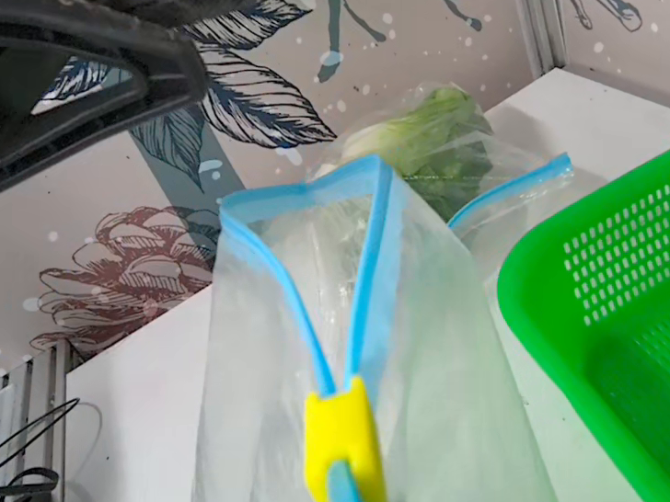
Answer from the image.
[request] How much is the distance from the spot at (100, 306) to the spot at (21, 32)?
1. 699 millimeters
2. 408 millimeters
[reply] 1
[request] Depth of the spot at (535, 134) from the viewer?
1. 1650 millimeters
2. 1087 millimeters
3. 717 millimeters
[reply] 3
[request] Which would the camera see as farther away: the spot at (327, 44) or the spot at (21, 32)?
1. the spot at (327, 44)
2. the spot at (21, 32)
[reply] 1
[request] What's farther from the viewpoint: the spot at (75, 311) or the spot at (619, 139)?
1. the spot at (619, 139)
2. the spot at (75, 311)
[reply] 2
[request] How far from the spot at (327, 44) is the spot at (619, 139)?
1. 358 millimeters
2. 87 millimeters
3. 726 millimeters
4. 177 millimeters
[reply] 1
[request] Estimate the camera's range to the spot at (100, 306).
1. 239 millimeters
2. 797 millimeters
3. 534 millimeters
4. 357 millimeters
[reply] 2
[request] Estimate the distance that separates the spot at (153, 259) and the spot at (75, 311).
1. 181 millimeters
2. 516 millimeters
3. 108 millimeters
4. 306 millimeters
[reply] 3
